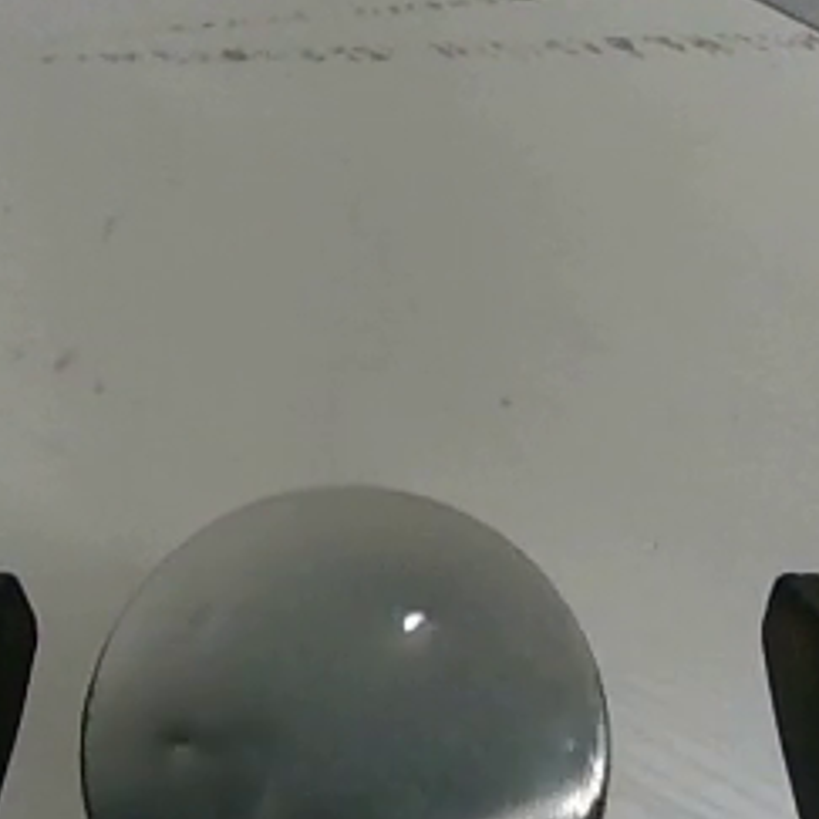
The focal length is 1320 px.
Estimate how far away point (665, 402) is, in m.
0.32
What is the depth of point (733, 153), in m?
0.34
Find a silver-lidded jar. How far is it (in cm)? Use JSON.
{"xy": [348, 753], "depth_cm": 13.9}
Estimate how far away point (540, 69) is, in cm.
33.8
